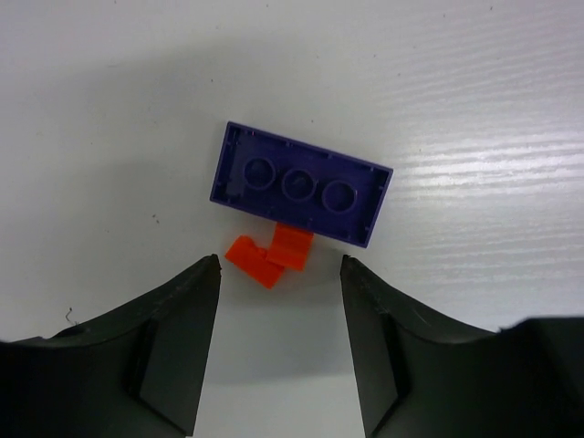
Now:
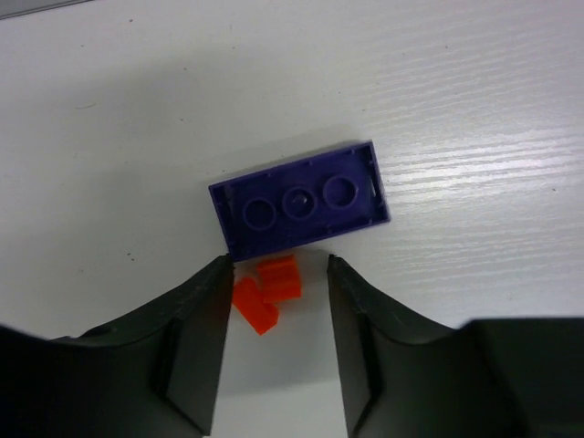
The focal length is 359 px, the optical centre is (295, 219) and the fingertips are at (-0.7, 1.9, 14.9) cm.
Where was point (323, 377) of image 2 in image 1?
[340, 371]
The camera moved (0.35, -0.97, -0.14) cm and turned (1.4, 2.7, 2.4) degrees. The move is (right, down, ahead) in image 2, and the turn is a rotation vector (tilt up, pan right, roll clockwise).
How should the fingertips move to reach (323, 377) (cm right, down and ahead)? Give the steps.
Same point in image 1: (340, 371)
Lens distortion: small
Without the rotation = (340, 371) rotated by (-1.4, -2.7, -2.4) degrees = (330, 379)
Parallax in x = 330 - 323 = 7 px, too small to triangulate
Estimated depth: about 16.1 cm
Right of the camera = (x - centre x) * depth / focal length = (323 - 295) * 16.1 / 359 = 1.3 cm
Down from the camera = (y - centre y) * depth / focal length = (377 - 219) * 16.1 / 359 = 7.1 cm
From the fingertips = (right, down, depth) - fingertips = (1.3, 7.1, 16.1) - (-0.7, 1.9, 14.9) = (2.0, 5.2, 1.2) cm
Between the fingers? no
